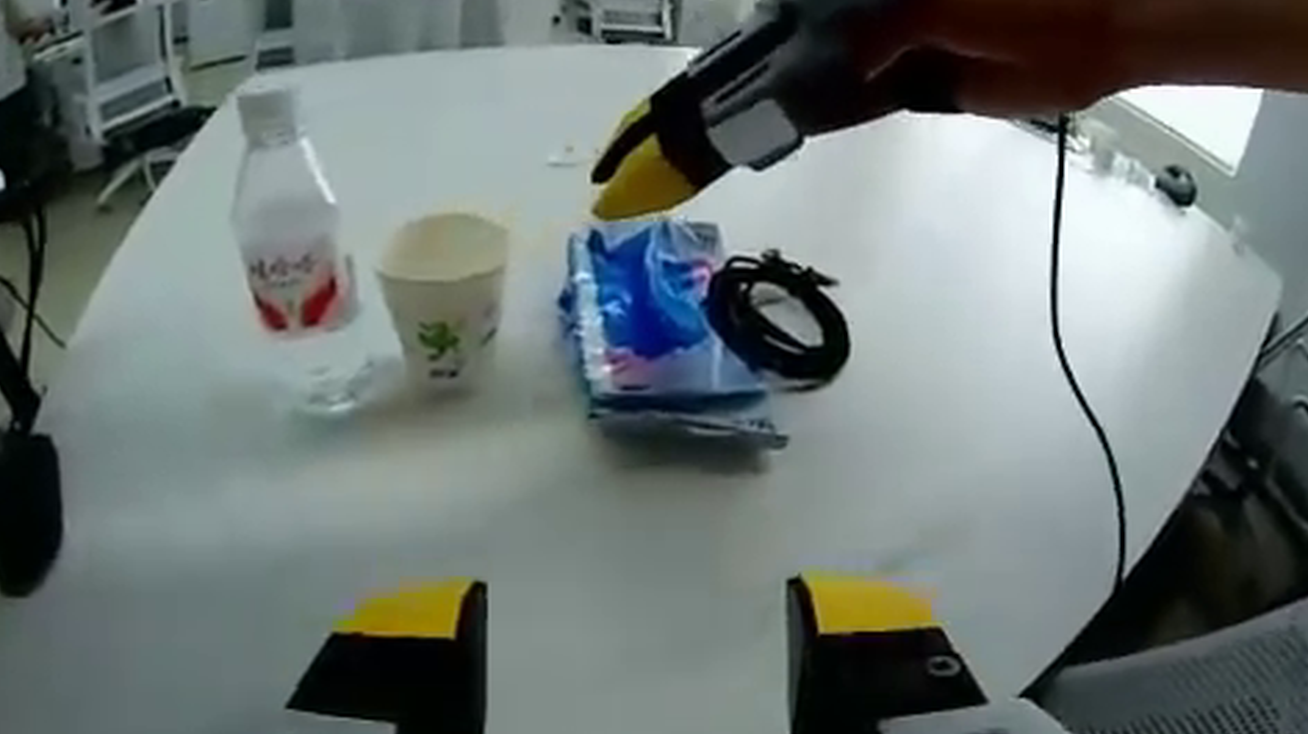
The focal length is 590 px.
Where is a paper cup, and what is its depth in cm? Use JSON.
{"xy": [419, 289], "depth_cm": 25.8}
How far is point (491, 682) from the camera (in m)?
0.190
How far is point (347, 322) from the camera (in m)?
0.259
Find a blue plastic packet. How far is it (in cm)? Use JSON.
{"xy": [649, 358], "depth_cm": 30.6}
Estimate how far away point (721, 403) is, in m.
0.302
